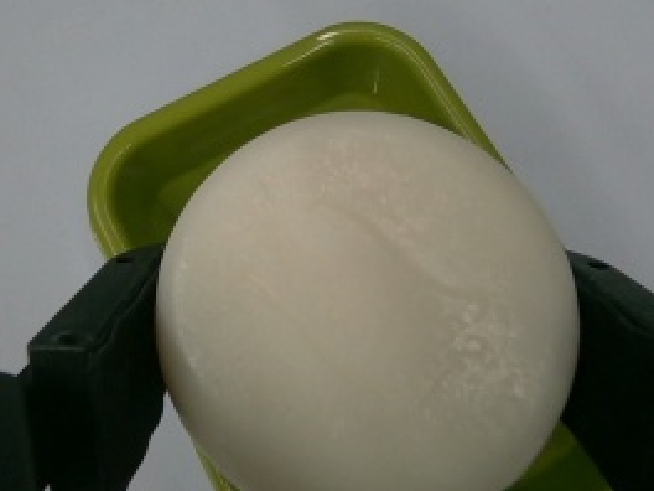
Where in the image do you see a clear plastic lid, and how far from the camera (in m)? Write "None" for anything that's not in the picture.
None
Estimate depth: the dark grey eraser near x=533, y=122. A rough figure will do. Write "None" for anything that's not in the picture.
None
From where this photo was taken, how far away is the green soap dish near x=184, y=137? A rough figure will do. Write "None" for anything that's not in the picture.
The green soap dish near x=184, y=137 sits 0.13 m from the camera.
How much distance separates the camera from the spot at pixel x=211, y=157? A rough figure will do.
From the lens, the spot at pixel x=211, y=157 is about 0.14 m away.
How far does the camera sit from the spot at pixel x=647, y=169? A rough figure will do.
The spot at pixel x=647, y=169 sits 0.17 m from the camera.
